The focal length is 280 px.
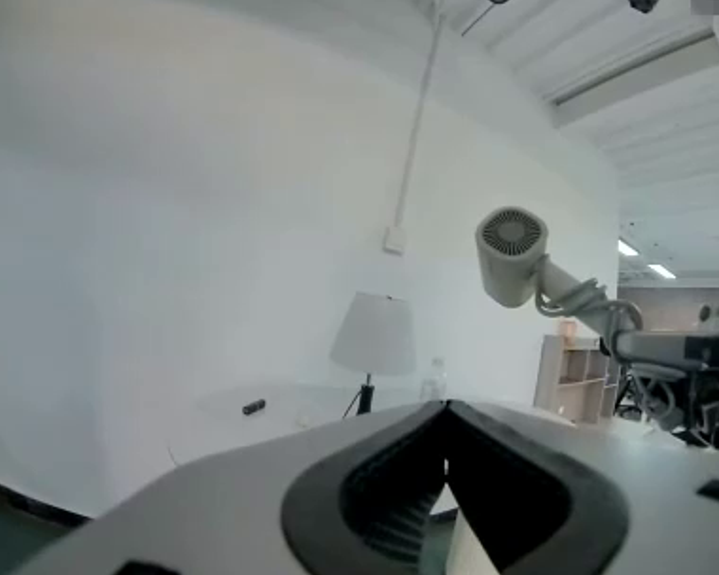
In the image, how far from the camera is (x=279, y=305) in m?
1.011

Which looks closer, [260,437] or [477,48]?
[260,437]

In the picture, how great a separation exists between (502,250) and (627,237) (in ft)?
13.961

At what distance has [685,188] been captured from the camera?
1.436 metres

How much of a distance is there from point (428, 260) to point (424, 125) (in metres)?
0.620

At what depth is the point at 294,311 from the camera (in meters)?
1.024

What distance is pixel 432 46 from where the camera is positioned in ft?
3.781

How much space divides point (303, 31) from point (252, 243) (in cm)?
92.4

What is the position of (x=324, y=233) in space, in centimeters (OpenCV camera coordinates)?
(-13.0, -19.4, 104.9)

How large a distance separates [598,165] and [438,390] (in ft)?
7.393

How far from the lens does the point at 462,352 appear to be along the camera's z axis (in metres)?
1.215

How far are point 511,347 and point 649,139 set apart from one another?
1.974 metres

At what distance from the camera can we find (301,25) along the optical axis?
976 millimetres

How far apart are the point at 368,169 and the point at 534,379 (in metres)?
1.396

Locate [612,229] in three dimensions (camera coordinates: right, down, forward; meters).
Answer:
(1.947, -0.436, 1.631)

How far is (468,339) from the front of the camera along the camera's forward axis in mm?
1224

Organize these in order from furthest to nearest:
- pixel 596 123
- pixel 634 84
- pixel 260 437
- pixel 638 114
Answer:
pixel 596 123 > pixel 638 114 > pixel 634 84 > pixel 260 437

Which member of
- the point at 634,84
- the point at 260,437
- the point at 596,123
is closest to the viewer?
the point at 260,437

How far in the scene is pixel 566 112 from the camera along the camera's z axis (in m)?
1.349

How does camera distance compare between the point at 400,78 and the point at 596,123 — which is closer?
the point at 400,78

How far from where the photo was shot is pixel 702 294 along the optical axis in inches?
102.03

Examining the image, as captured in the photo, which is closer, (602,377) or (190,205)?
(190,205)

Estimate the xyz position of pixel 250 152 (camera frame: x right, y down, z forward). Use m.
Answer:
(-0.403, -0.465, 0.967)
